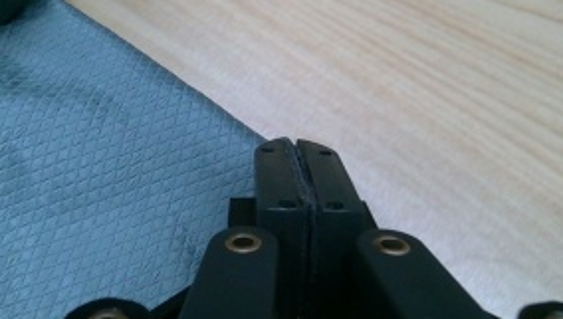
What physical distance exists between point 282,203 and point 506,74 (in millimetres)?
100

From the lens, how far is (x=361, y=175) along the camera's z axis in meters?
0.121

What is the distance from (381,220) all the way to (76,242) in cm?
7.5

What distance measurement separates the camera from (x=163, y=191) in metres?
0.097

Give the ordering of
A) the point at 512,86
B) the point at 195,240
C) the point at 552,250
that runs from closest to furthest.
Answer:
the point at 195,240 < the point at 552,250 < the point at 512,86

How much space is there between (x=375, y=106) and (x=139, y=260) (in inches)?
3.17

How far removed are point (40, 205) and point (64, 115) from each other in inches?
0.86

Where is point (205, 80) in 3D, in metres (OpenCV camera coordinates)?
(-0.024, -0.024, 0.132)

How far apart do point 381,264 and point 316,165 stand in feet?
0.098

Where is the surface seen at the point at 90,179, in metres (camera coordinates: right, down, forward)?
(-0.043, 0.005, 0.095)

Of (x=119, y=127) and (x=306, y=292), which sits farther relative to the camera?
(x=119, y=127)

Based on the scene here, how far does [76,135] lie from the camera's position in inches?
3.86

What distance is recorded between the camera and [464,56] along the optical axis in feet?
0.466

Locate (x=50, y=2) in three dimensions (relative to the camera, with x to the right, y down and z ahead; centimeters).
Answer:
(-7.3, -4.9, 13.1)

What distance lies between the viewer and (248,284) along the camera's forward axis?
6.0 cm

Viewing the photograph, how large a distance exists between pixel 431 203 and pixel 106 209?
0.083m

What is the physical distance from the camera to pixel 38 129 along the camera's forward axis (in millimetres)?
97

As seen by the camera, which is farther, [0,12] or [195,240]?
[0,12]

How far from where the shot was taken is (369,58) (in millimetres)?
139

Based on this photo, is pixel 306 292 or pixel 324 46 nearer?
pixel 306 292

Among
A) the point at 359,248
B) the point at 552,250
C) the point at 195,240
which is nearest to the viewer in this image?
the point at 359,248

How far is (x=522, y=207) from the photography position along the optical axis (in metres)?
0.119

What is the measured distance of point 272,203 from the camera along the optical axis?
0.251 ft
